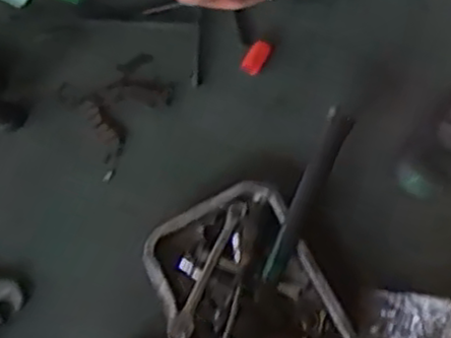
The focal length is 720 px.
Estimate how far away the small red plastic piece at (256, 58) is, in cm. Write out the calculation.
Endpoints: (266, 41), (246, 74)
Real span ≈ 6.0 cm
Span in pixels = √((266 − 246)² + (74 − 41)²) = 39 px
Distance = focal length × real span ÷ span in pixels = 720 × 6.0 ÷ 39 = 110.8 cm
